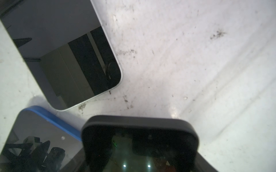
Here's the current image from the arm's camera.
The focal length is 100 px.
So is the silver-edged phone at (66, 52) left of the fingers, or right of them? left
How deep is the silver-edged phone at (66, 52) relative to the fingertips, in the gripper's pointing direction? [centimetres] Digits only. 2.2
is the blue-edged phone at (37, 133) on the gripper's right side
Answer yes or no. No.
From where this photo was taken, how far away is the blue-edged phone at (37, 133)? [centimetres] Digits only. 9.1
